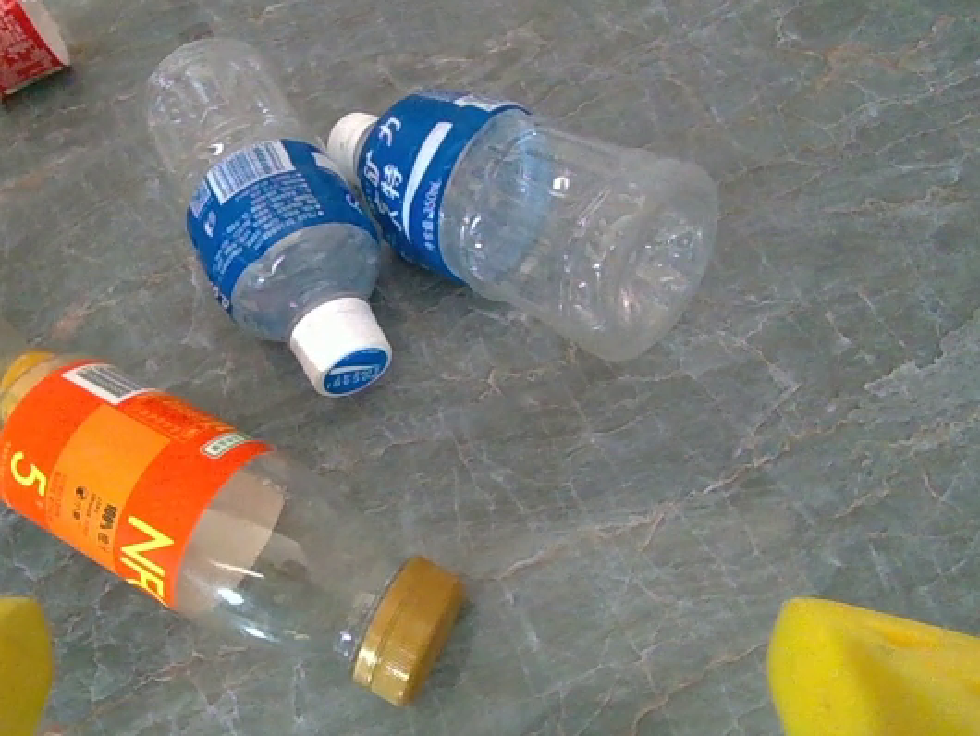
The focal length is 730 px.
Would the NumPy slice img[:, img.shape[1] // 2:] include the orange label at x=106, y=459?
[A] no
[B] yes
[A] no
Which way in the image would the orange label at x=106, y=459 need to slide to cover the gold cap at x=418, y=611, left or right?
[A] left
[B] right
[B] right
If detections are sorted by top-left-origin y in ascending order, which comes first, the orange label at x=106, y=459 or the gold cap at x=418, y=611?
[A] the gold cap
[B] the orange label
[B] the orange label
